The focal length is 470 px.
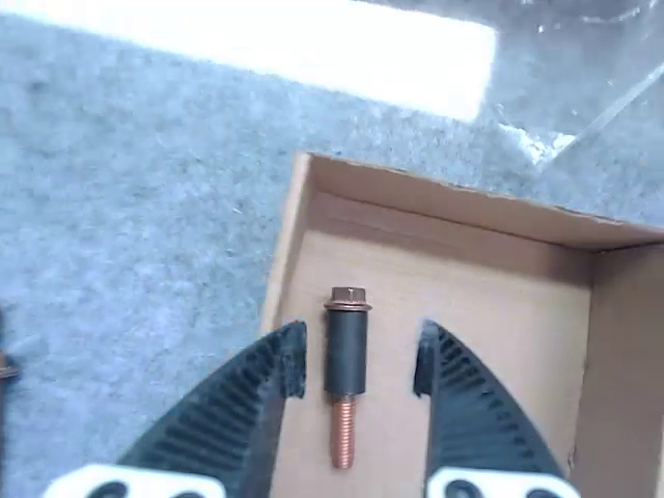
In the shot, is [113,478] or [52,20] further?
[52,20]

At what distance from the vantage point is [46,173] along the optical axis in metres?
0.205

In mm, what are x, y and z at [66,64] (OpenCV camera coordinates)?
(-125, -83, 211)

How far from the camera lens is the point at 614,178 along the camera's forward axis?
0.757 feet

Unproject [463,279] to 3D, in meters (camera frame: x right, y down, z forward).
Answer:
(0.055, 0.014, 0.216)

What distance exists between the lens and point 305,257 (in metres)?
0.211

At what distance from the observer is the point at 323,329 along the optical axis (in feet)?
0.684

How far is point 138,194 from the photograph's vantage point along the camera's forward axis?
0.208 meters

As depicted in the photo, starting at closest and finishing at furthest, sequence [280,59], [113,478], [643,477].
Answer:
[113,478] < [643,477] < [280,59]

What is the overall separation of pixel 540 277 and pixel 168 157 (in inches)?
7.07

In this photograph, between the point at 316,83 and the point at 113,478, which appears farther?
the point at 316,83

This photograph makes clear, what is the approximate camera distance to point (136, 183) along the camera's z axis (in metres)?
0.209

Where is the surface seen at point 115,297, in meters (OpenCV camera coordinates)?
(-0.099, 0.021, 0.203)

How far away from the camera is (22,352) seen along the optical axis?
19.7 cm

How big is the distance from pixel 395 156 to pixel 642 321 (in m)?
0.124

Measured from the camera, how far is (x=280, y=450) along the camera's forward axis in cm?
20.2

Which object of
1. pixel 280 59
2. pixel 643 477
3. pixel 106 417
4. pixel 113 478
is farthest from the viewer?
pixel 280 59

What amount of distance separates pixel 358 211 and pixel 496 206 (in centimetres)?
6.2

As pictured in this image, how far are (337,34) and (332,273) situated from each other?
11.5cm

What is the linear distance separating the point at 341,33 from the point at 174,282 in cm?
14.0

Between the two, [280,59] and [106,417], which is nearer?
[106,417]

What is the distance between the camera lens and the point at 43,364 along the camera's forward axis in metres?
0.197

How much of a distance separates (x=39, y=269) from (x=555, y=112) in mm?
247
